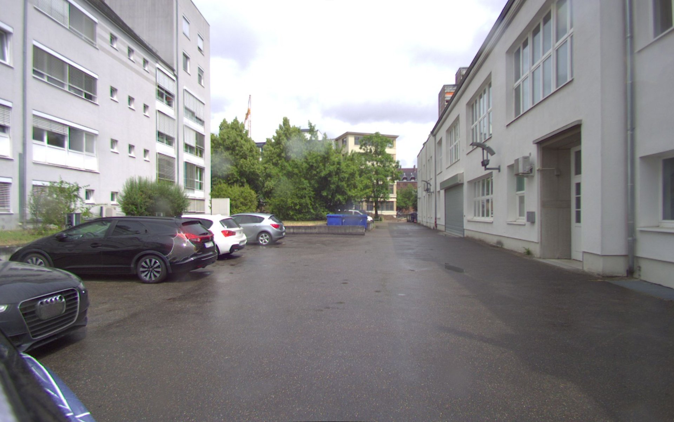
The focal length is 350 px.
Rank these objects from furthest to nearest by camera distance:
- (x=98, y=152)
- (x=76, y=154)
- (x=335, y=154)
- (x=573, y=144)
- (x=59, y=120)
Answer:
1. (x=335, y=154)
2. (x=98, y=152)
3. (x=76, y=154)
4. (x=59, y=120)
5. (x=573, y=144)

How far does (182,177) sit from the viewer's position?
29805 mm

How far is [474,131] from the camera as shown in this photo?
782 inches

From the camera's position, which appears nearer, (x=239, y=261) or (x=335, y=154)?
(x=239, y=261)

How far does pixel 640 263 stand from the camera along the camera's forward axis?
732 centimetres

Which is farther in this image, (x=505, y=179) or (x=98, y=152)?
(x=98, y=152)

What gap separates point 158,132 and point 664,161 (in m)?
27.5

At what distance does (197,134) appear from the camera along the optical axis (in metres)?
33.1

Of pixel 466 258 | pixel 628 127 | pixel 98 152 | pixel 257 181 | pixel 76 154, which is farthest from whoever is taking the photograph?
pixel 257 181

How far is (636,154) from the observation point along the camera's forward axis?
7.27m

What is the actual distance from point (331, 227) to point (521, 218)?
10.8m

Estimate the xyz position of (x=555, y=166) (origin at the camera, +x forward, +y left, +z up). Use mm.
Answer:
(10459, -6678, 1258)

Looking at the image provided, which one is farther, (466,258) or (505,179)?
(505,179)

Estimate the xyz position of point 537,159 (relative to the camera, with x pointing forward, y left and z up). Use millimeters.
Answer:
(10777, -6349, 1495)

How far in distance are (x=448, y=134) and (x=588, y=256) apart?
19.4 metres

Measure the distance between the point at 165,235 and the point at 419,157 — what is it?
40.2 m

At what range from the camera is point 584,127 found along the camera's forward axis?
833 centimetres

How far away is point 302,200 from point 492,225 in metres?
17.6

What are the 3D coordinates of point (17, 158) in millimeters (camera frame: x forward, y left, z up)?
(14813, 13279, 2127)

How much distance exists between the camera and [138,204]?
16843 millimetres

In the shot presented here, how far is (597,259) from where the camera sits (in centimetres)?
788

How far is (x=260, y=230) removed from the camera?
16084 millimetres

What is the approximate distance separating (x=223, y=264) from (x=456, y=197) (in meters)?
17.0
